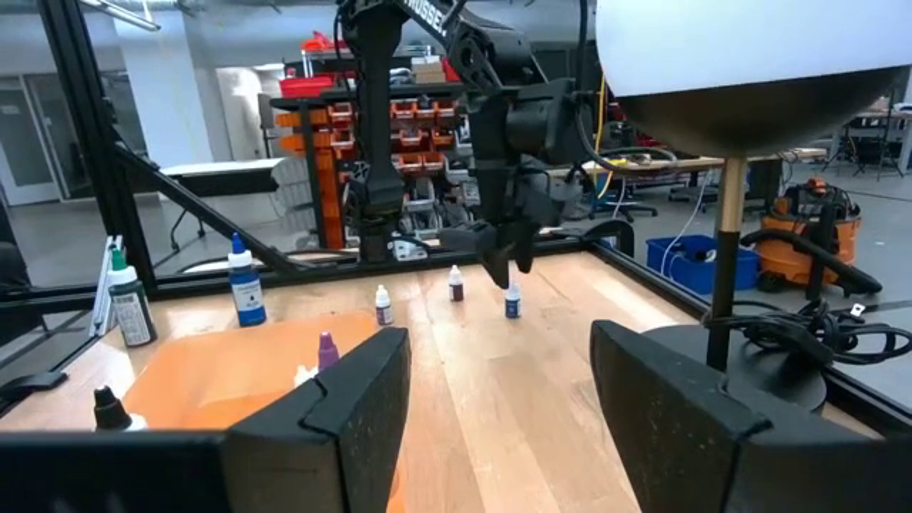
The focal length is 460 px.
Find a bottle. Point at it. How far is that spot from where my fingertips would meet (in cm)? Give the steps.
Where the fingertips would meet: at (503, 337), depth ≈ 10.9 cm
Bottle: at (124, 287), depth ≈ 53.9 cm
Ahead = object depth - fingertip depth = 53.9 - 10.9 = 43.0 cm
Right of the fingertips ≈ -40.4 cm
Down from the fingertips ≈ 1.5 cm
Total distance = sqrt(ahead^2 + right^2 + down^2) = sqrt(43.0^2 + (-40.4)^2 + 1.5^2) = 59.0 cm
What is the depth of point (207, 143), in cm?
454.9
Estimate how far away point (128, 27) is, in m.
4.230
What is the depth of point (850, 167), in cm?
456.8
